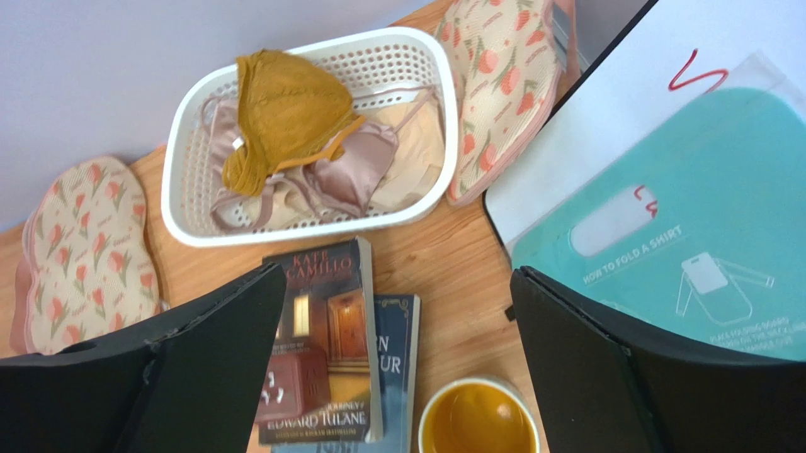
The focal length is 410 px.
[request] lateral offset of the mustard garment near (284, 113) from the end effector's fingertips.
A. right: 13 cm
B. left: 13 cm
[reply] B.
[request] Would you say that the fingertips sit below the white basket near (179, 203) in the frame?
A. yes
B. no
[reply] A.
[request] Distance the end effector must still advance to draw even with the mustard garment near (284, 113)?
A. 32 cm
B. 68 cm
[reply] A.
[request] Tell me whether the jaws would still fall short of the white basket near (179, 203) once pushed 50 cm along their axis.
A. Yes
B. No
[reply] B.
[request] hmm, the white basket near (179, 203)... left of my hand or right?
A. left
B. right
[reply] A.
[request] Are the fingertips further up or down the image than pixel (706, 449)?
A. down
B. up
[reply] B.
